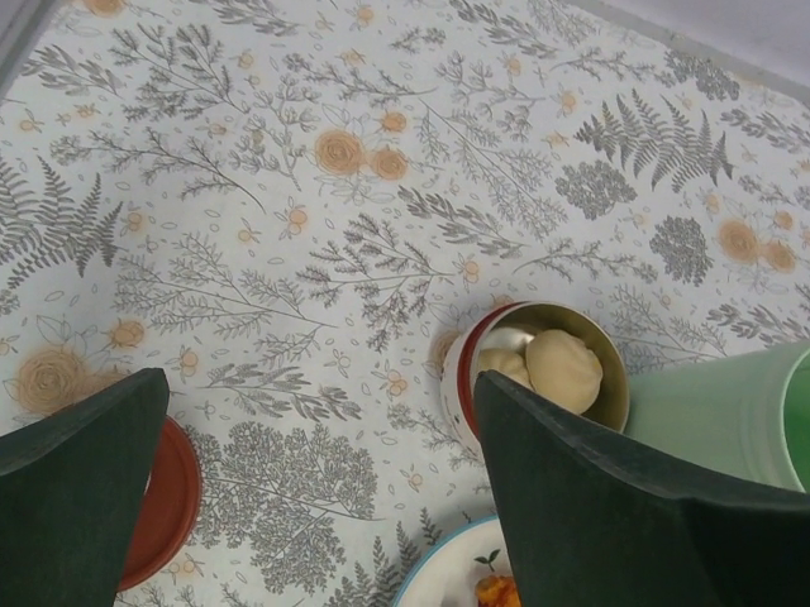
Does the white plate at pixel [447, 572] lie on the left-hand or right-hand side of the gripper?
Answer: From what I can see, right.
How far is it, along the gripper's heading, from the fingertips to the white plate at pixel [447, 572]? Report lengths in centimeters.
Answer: Estimated 1.3cm.
